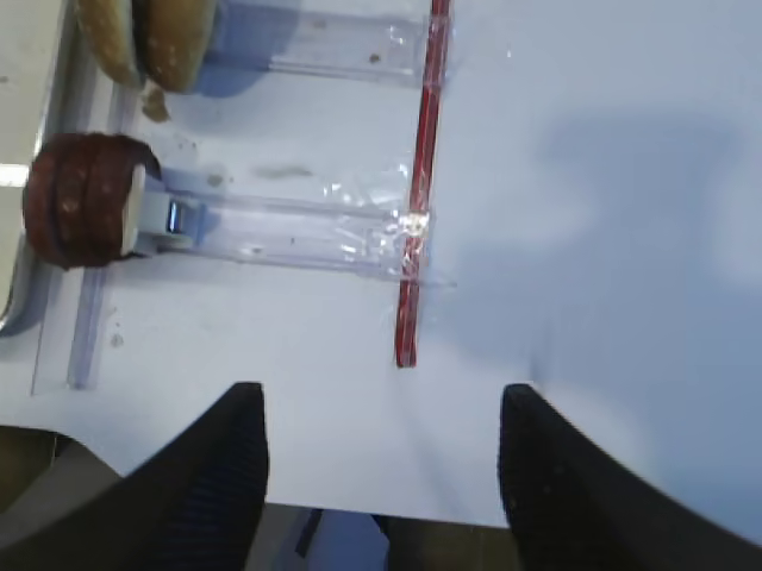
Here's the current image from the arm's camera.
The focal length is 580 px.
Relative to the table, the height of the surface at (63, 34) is 20mm.
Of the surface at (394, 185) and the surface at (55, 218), the surface at (55, 218) is higher.
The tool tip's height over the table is 184mm.
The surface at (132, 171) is 54mm above the table.
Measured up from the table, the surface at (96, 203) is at 57mm.
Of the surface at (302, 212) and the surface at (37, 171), the surface at (302, 212) is lower.
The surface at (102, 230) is 52mm above the table.
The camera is 306mm above the table.
